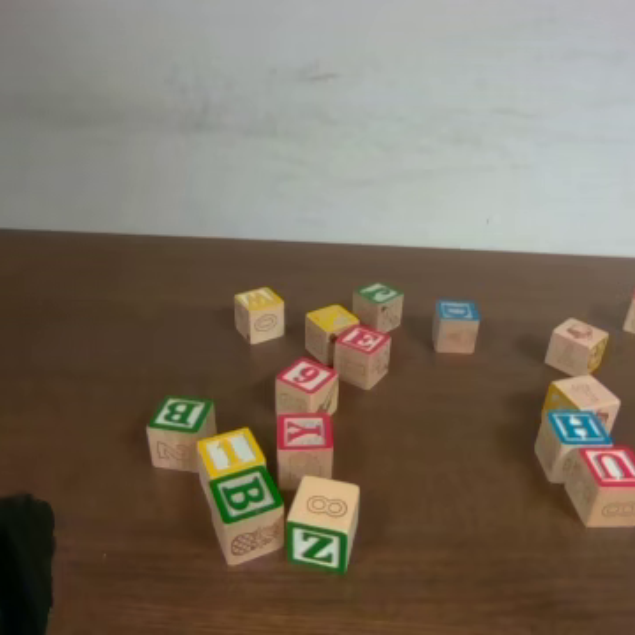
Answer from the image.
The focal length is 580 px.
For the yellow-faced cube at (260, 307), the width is 3.7 centimeters.
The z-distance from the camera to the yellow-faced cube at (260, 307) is 43.8 centimeters.
